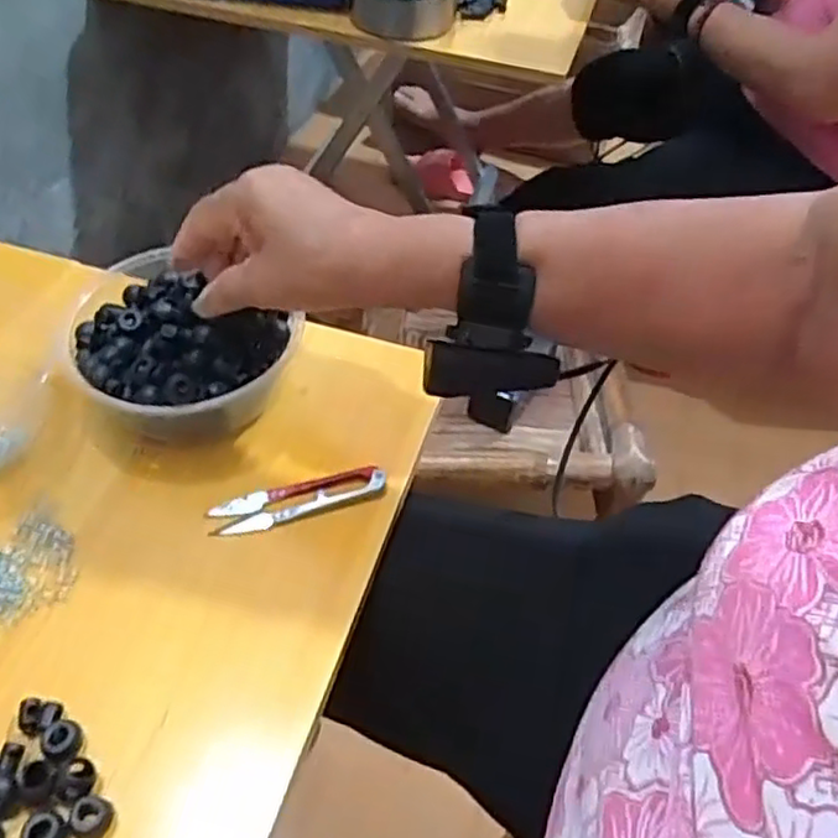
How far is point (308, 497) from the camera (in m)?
0.460
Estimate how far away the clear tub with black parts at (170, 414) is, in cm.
49.7
